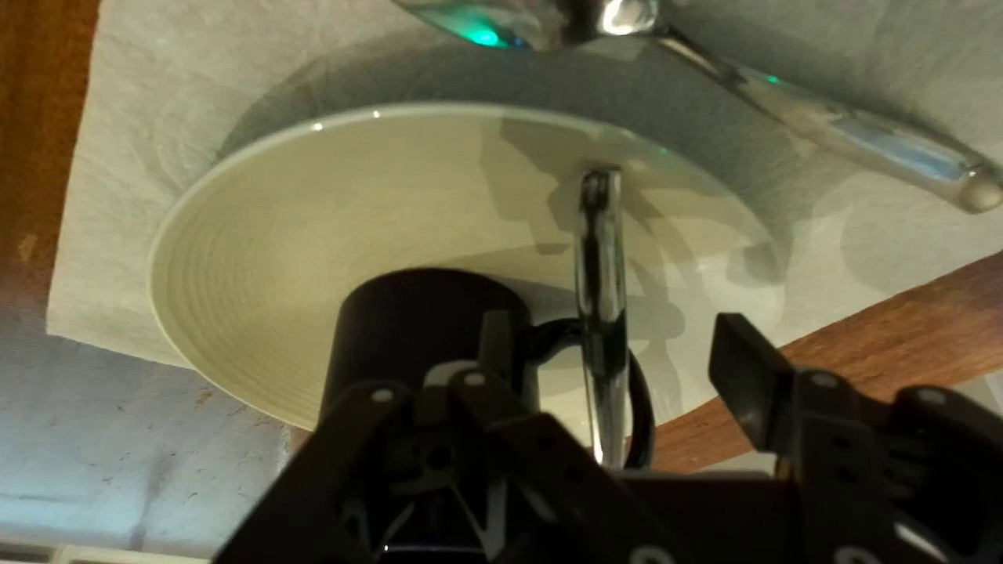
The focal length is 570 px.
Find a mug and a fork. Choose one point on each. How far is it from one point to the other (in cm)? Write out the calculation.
Mug: pixel (416, 338), depth ~ 19.6 cm
Fork: pixel (602, 289), depth ~ 16.2 cm
Offset across the image ~ 6.0 cm
Depth offset = 19.6 - 16.2 = 3.4 cm
Distance = sqrt(offset across the image**2 + depth offset**2) = sqrt(6.0**2 + 3.4**2) = 6.9 cm
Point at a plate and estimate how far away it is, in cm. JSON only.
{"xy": [243, 258], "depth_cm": 19.0}
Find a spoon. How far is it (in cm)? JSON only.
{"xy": [772, 95], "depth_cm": 14.9}
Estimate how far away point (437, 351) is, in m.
0.193
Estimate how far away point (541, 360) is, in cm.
22.3
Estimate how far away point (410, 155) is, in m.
0.155
